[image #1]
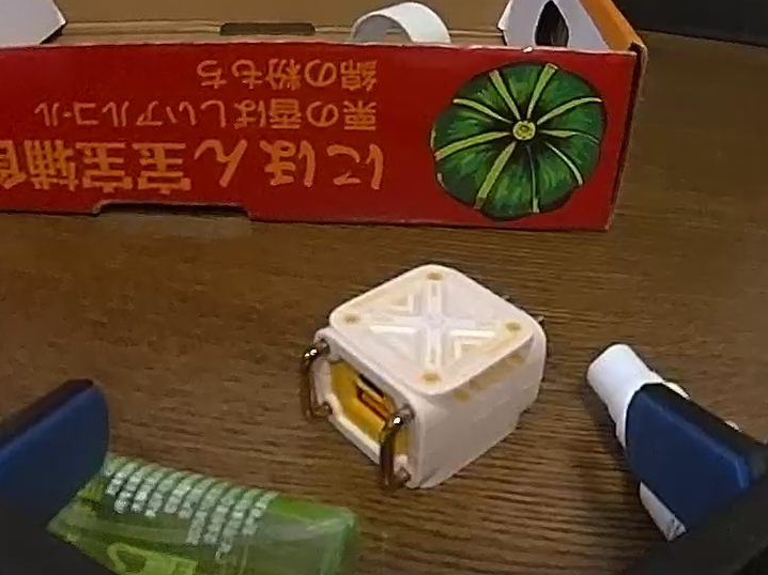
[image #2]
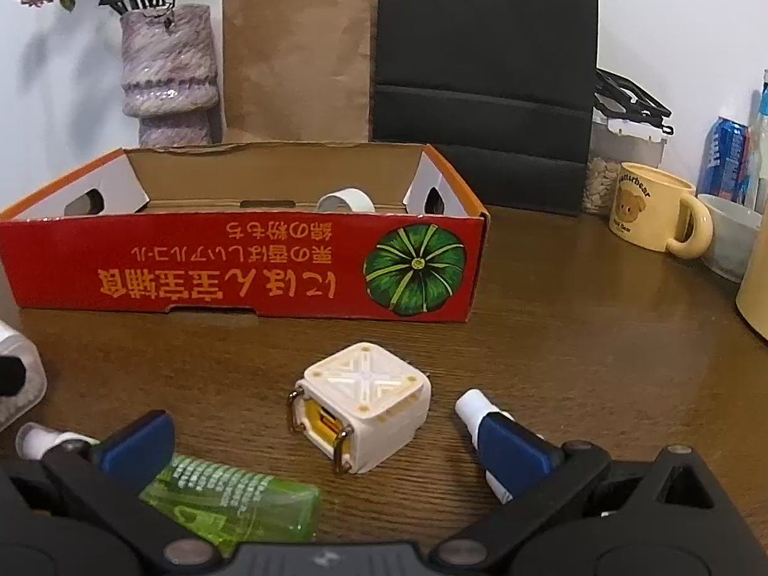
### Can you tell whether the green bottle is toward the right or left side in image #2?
left

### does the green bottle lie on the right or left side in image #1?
left

